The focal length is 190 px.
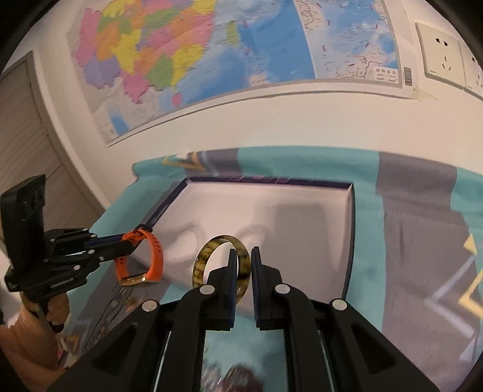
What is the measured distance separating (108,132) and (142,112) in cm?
28.2

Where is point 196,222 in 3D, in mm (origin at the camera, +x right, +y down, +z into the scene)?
(-74, 22, 292)

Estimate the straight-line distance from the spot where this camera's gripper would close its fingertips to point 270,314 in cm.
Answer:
6.4

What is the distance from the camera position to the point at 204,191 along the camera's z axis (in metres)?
0.347

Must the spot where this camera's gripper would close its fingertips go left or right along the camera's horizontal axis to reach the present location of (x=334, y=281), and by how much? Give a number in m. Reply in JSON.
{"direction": "right", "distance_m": 0.094}

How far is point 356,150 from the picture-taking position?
0.244 metres

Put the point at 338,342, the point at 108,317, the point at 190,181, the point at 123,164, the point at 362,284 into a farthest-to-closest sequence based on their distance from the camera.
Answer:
the point at 123,164 → the point at 190,181 → the point at 108,317 → the point at 362,284 → the point at 338,342

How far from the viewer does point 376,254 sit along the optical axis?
0.164 metres

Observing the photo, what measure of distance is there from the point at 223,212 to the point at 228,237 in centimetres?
14.6

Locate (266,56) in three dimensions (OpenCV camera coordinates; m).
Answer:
(0.036, -0.228, 0.206)

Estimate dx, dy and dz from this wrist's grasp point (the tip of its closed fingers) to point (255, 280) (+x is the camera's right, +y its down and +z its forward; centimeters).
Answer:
(0.5, 0.0, -4.1)

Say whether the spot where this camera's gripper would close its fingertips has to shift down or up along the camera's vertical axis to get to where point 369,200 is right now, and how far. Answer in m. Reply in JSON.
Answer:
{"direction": "up", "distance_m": 0.047}

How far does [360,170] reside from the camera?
247 mm

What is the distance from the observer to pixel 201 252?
0.516ft

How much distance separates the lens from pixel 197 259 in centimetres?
15.7

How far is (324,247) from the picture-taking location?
0.197 meters

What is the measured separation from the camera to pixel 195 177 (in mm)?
343

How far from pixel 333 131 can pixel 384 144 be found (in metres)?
0.090

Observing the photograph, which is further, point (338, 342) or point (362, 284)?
point (362, 284)

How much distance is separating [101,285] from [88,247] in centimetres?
17.5

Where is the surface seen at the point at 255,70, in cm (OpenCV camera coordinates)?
(2.1, -21.7, 23.0)

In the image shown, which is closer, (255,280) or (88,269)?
(255,280)

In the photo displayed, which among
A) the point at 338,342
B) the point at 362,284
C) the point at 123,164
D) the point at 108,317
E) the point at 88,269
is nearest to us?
the point at 338,342

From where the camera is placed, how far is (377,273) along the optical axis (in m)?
0.149

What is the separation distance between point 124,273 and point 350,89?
37.2 cm

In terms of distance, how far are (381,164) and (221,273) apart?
28.1 cm
